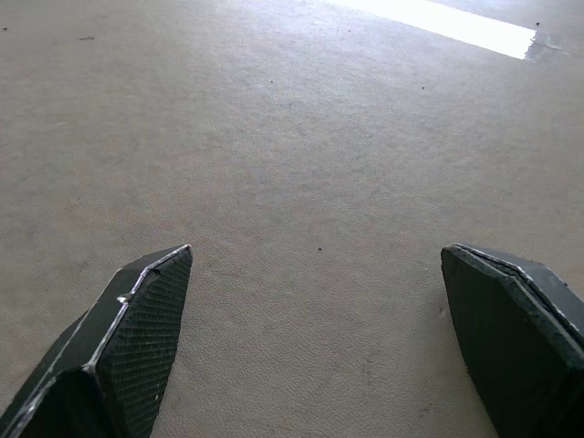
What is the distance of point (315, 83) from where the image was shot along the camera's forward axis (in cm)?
18.1

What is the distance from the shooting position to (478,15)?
0.850 ft

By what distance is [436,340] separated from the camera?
0.310ft

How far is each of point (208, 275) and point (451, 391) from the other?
0.07m

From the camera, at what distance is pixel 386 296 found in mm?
103

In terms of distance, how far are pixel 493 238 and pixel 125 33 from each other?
0.23 metres

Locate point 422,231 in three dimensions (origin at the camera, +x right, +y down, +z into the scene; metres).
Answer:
(0.045, 0.004, 0.118)

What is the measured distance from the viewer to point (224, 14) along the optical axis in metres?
0.25

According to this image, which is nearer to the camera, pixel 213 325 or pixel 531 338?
pixel 531 338

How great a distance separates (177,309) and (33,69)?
0.17 m

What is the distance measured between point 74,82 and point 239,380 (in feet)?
0.55

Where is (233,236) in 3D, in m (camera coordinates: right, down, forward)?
(-0.017, 0.006, 0.115)

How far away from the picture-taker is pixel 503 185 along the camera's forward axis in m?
0.13

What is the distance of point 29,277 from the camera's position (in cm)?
10.3

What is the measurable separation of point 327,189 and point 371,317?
0.05 m

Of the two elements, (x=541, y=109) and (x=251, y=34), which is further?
(x=251, y=34)

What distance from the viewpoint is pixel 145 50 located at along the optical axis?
20.4cm

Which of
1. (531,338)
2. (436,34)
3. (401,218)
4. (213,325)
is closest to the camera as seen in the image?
(531,338)

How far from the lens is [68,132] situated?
14.9 cm

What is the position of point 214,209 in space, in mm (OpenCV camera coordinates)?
(-24, -3, 123)

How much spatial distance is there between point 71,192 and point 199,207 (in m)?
0.05

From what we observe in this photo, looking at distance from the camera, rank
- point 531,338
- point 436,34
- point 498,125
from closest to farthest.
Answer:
point 531,338
point 498,125
point 436,34

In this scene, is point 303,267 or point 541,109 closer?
point 303,267
